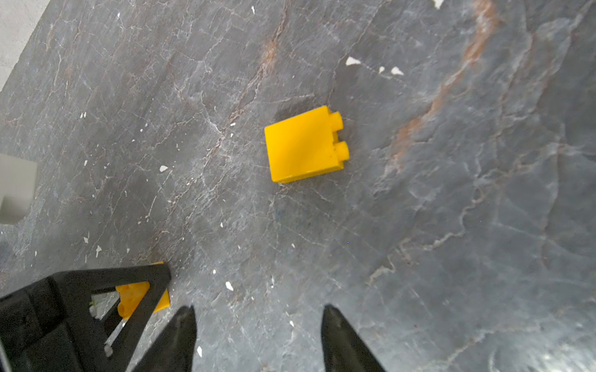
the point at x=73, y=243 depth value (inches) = 9.8
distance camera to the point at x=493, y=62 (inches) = 5.1
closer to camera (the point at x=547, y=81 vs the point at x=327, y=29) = point at x=547, y=81
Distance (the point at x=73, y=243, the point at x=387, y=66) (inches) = 12.7
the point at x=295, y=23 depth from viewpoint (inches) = 6.6
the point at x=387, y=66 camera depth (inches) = 5.7
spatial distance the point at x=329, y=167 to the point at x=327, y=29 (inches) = 3.3
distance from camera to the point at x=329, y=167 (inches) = 5.5
